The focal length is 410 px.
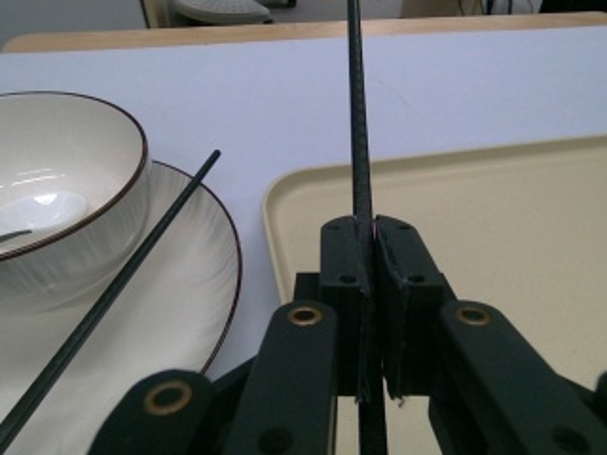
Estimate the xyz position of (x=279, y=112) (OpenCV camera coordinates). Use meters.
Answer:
(-0.019, -0.093, 0.334)

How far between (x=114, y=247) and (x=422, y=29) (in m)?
0.48

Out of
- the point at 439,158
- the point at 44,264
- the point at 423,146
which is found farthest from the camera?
the point at 423,146

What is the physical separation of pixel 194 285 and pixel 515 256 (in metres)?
0.18

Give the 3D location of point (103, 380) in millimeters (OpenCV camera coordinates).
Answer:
(-86, 66, 181)

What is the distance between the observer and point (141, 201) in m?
0.18

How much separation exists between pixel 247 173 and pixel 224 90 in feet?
0.37

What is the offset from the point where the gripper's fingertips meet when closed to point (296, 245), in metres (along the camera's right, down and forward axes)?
(-0.019, 0.003, 0.125)

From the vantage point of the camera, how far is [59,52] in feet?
1.28

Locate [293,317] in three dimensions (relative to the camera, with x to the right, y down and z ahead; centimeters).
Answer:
(-0.2, 1.5, 6.9)

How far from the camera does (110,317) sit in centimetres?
20.2

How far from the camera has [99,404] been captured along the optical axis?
6.87 inches

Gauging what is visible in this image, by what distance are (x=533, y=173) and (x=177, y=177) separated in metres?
0.24

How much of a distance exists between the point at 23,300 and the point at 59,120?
0.10 m

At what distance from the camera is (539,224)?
25.5cm

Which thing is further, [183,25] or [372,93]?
[183,25]

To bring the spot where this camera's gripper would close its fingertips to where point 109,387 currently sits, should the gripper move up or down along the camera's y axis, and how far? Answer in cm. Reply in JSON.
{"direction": "down", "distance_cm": 6.1}

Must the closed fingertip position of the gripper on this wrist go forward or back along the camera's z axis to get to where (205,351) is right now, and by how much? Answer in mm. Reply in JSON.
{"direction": "forward", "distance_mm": 62}

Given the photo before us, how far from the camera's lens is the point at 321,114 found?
335mm

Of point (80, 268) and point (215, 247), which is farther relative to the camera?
point (215, 247)

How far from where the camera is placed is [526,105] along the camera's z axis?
0.36 meters

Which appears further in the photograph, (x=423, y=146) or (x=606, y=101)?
(x=606, y=101)

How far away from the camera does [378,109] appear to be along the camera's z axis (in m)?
0.34

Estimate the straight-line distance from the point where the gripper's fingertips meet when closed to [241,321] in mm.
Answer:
111

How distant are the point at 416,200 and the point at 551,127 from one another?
0.533ft

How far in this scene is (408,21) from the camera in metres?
0.52

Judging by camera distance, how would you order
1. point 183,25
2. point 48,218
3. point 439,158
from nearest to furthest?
point 48,218, point 439,158, point 183,25
